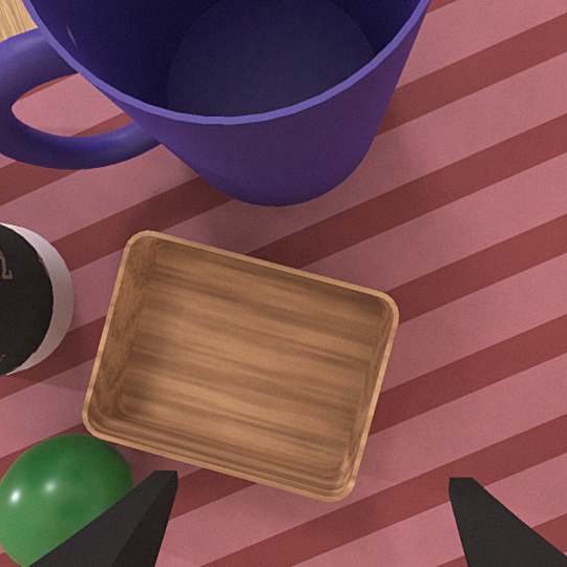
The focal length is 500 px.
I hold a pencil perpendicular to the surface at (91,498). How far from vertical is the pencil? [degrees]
50
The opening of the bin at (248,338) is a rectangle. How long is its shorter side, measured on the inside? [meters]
0.065
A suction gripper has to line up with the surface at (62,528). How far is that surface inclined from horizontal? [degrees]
23
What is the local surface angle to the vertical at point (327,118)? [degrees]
0
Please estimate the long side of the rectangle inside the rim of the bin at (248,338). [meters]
0.086
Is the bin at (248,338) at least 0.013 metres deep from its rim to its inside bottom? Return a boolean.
True
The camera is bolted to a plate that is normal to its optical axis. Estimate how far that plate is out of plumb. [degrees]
86
